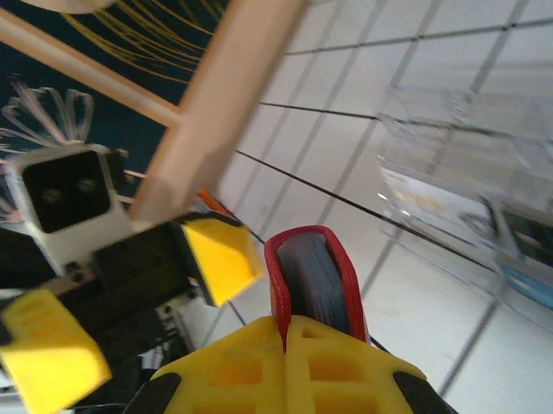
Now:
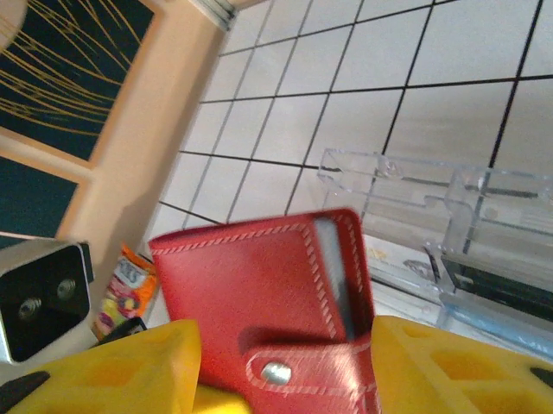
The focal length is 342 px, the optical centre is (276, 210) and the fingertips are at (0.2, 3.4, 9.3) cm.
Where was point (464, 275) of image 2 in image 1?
[528, 234]
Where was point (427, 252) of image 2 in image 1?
[485, 203]
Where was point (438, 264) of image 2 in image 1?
[498, 218]
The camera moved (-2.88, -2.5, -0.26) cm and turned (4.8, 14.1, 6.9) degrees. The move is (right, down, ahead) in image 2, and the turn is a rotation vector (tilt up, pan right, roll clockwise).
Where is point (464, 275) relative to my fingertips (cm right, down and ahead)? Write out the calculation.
In image 1: (528, 234)
Lens distortion: small
Without the rotation = (528, 234) rotated by (-4.8, -14.1, -6.9) degrees = (420, 236)
Disparity in x = 420 - 464 = -44 px
Pixels from centre = 420 - 276 = 144 px
Depth = (focal length × move right - pixels from centre × move ahead) / disparity = (342 × (-2.88) - 144 × (-0.26)) / (-44) = (-984.96 - (-37.44)) / (-44) = -947.52 / (-44) = 21.5 cm
Right of the camera = (x - centre x) × depth / focal length = (464 - 276) × 21.5 / 342 = 11.8 cm
Down from the camera = (y - centre y) × depth / focal length = (275 - 210) × 21.5 / 342 = 4.1 cm
From the fingertips = (right, down, depth) - fingertips = (11.8, 4.1, 21.5) - (0.2, 3.4, 9.3) = (11.6, 0.7, 12.2) cm
Is that point where the fingertips would close? no
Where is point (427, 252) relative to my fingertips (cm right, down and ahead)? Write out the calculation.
In image 1: (485, 203)
Lens distortion: small
Without the rotation = (485, 203) rotated by (-4.8, -14.1, -6.9) degrees = (382, 213)
Disparity in x = 382 - 427 = -45 px
Pixels from centre = 382 - 276 = 106 px
Depth = (focal length × move right - pixels from centre × move ahead) / disparity = (342 × (-2.88) - 106 × (-0.26)) / (-45) = (-984.96 - (-27.56)) / (-45) = -957.4 / (-45) = 21.3 cm
Right of the camera = (x - centre x) × depth / focal length = (427 - 276) × 21.3 / 342 = 9.4 cm
Down from the camera = (y - centre y) × depth / focal length = (252 - 210) × 21.3 / 342 = 2.6 cm
From the fingertips = (right, down, depth) - fingertips = (9.4, 2.6, 21.3) - (0.2, 3.4, 9.3) = (9.2, -0.8, 12.0) cm
Is that point where the fingertips would close? no
